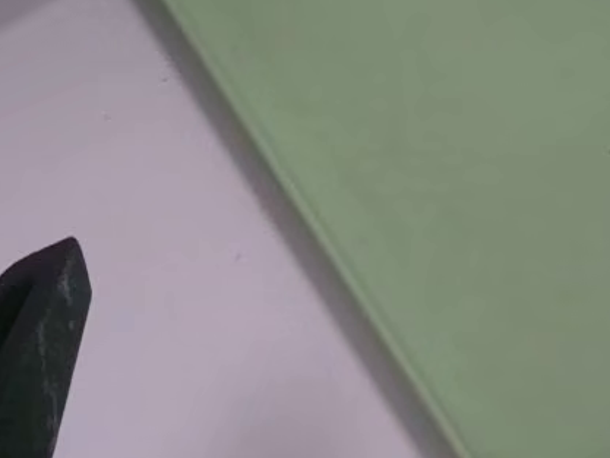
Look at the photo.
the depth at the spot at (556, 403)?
25.2 cm
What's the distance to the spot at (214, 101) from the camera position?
29.4 cm
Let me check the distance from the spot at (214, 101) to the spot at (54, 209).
5.8 cm
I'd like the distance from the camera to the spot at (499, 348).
25.8 cm
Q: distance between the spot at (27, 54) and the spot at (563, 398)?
19.4 cm
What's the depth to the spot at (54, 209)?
28.7 cm
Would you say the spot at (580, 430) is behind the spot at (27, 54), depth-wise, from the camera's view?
no
